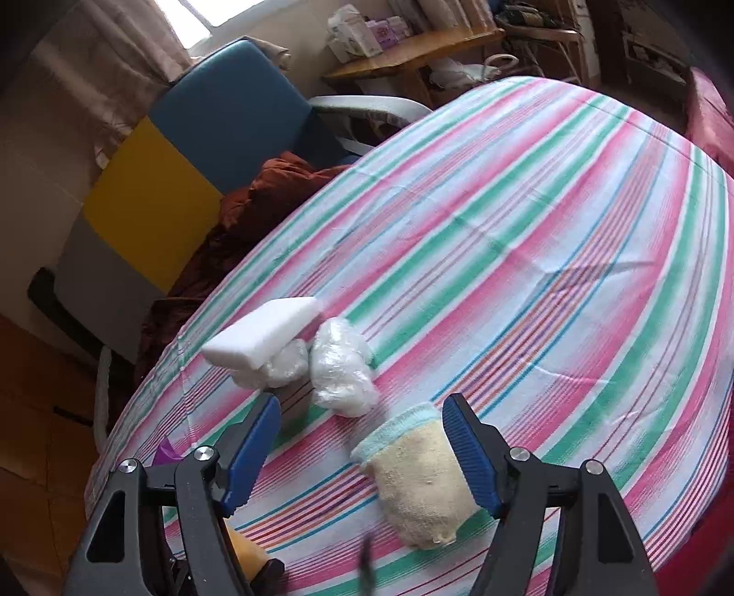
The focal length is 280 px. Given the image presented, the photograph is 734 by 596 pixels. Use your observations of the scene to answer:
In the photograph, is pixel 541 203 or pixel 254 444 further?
pixel 541 203

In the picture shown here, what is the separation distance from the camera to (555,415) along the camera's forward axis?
0.131 m

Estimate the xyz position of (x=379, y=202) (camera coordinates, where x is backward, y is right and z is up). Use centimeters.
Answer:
(-28.6, 2.0, 12.7)

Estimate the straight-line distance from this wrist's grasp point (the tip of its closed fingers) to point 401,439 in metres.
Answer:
0.033

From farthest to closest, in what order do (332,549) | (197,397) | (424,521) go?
(197,397) → (332,549) → (424,521)

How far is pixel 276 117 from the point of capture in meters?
0.636

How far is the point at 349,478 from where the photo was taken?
0.571ft

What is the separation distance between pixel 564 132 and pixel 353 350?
34.7cm

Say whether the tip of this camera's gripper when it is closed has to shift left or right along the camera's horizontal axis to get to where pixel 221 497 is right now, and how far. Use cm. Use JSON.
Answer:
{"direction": "left", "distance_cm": 4.0}

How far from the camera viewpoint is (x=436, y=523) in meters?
0.105

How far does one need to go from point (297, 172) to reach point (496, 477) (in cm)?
41.6

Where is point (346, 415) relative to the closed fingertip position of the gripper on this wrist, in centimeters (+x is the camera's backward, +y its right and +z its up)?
(-5.8, -1.1, -2.9)

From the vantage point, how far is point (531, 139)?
22.9 centimetres

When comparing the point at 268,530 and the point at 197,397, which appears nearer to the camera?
the point at 268,530

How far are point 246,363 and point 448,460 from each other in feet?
0.451

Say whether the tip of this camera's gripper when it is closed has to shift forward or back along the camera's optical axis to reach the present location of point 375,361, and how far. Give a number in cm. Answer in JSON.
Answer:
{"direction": "forward", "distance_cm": 7.9}

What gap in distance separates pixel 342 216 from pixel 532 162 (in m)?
0.218

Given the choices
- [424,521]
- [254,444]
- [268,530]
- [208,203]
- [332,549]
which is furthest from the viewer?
[208,203]

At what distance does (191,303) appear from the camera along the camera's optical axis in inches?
22.31

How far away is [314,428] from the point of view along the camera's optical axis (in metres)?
0.205

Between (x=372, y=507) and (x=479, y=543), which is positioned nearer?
(x=479, y=543)

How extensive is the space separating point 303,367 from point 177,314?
515 mm

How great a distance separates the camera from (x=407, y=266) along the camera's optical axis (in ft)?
0.763

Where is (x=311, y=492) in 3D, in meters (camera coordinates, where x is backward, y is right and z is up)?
(-0.180, -0.037, -0.128)

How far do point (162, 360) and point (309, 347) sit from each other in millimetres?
308

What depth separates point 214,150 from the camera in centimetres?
62.0

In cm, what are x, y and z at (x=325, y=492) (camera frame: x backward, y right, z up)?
(-17.6, -2.6, -12.5)
